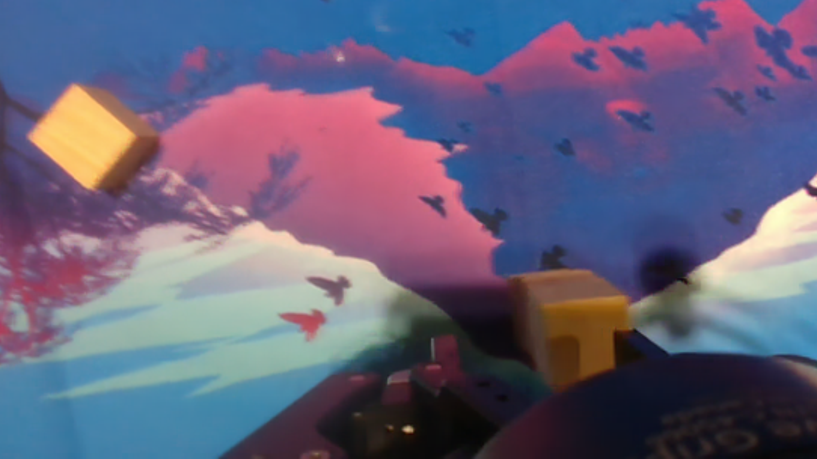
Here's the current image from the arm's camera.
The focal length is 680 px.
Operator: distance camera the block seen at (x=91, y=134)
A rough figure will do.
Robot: ~27 cm.
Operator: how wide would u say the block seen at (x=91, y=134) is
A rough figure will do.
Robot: ~4 cm.
